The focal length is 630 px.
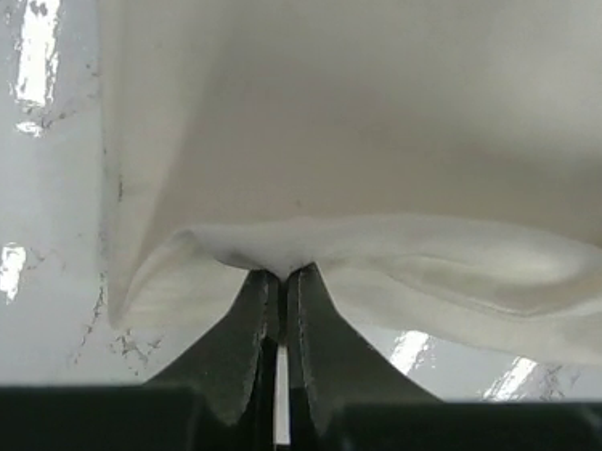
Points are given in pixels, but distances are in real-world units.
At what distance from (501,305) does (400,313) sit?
4.1cm

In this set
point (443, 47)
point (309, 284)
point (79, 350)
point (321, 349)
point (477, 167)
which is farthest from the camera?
point (79, 350)

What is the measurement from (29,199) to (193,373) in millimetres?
155

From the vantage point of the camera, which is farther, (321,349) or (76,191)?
(76,191)

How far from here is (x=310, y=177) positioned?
0.23 m

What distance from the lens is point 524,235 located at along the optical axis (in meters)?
0.25

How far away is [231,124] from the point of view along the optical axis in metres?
0.21

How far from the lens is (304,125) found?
0.698 feet

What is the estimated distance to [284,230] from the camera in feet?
0.75

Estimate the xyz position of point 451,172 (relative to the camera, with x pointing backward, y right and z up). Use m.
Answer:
(-0.234, 0.056, 0.020)

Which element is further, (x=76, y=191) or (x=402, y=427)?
(x=76, y=191)

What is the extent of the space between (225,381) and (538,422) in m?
0.05

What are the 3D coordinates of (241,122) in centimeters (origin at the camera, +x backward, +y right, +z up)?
(-20.8, -2.0, 3.4)

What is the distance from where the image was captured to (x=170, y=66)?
0.19m

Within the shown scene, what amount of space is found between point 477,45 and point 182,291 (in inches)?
5.41

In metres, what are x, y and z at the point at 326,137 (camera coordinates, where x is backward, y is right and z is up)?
(-0.217, 0.009, 0.031)

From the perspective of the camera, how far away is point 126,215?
0.728 ft

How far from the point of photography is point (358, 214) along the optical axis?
0.24m

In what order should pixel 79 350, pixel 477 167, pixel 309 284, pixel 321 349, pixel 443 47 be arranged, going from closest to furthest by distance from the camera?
pixel 321 349, pixel 309 284, pixel 443 47, pixel 477 167, pixel 79 350

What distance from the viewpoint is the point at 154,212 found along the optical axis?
223mm

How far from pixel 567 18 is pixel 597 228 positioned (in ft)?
0.31

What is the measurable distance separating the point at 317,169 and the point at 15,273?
11.6 cm

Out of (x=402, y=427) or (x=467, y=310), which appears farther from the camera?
(x=467, y=310)
